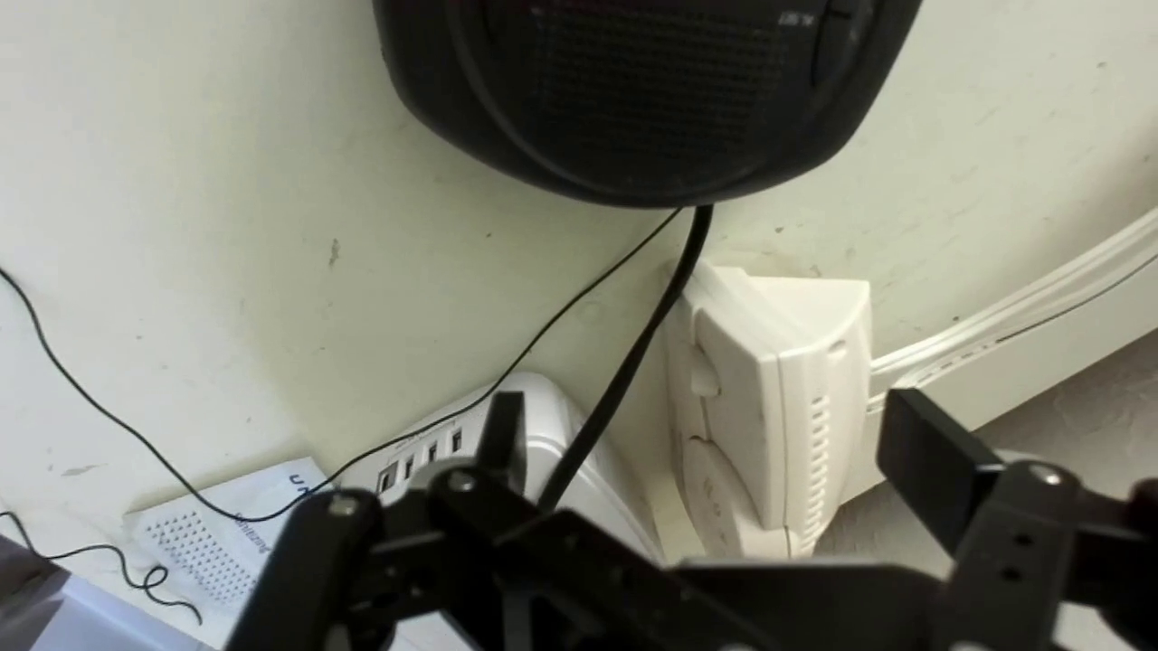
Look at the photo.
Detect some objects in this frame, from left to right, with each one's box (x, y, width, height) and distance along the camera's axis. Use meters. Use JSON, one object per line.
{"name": "white plastic device", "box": [341, 373, 321, 278], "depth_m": 0.231}
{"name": "black alarm clock", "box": [375, 0, 544, 207], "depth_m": 0.155}
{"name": "thin black cable", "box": [537, 205, 177, 305], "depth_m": 0.221}
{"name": "white plastic device", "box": [665, 263, 206, 295], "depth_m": 0.183}

